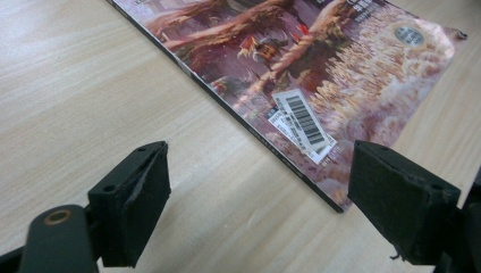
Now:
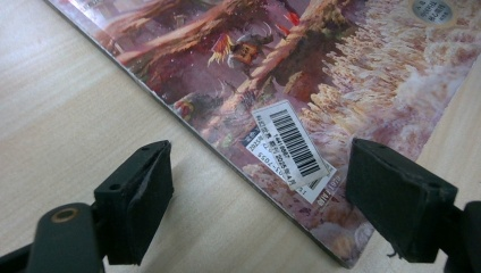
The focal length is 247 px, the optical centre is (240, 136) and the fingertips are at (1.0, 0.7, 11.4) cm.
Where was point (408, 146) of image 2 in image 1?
[390, 130]
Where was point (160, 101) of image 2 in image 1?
[200, 80]
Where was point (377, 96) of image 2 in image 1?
[366, 93]
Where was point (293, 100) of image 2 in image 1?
[303, 90]
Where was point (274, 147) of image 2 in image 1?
[290, 121]
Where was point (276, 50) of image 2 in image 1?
[290, 52]
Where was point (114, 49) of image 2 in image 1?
[161, 37]
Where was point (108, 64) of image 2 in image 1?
[153, 49]
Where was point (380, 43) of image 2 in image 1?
[370, 55]
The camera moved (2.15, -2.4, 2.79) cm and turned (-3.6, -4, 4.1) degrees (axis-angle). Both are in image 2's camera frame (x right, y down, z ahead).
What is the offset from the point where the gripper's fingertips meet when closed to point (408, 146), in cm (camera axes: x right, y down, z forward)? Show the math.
Match in image 1: (390, 130)
Lens distortion: small
With the camera's turn undone = (390, 130) rotated by (3.6, 4, -4.1) degrees = (414, 102)
Parallax in y = 102 - 146 = -44 px
Pixels from centre = 102 - 136 = -34 px
Depth = (focal length · move down - pixels from centre · move ahead) / parallax = (247 · (-2.4) - (-34) · 2.79) / (-44) = (-592.8 - (-94.86)) / (-44) = -497.94 / (-44) = 11.3 cm
Right of the camera = (x - centre x) · depth / focal length = (408 - 240) · 11.3 / 247 = 7.7 cm
Down from the camera = (y - centre y) · depth / focal length = (146 - 136) · 11.3 / 247 = 0.5 cm
Offset = (right, down, depth) - fingertips = (7.7, 0.5, 11.3) - (1.0, 0.7, 11.4) = (6.7, -0.2, -0.1) cm
Between the fingers? no
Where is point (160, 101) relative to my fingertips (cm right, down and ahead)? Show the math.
Match in image 1: (200, 80)
Lens distortion: small
With the camera's turn undone = (200, 80) rotated by (3.6, 4, -4.1) degrees = (213, 66)
Parallax in x = 213 - 160 = 53 px
Pixels from centre = 213 - 240 = -27 px
Depth = (focal length · move right - pixels from centre · move ahead) / parallax = (247 · 2.15 - (-27) · 2.79) / 53 = (531.05 - (-75.33)) / 53 = 606.38 / 53 = 11.4 cm
Right of the camera = (x - centre x) · depth / focal length = (160 - 240) · 11.4 / 247 = -3.7 cm
Down from the camera = (y - centre y) · depth / focal length = (101 - 136) · 11.4 / 247 = -1.6 cm
Offset = (right, down, depth) - fingertips = (-3.7, -1.6, 11.4) - (1.0, 0.7, 11.4) = (-4.7, -2.3, 0.0) cm
Between the fingers? no
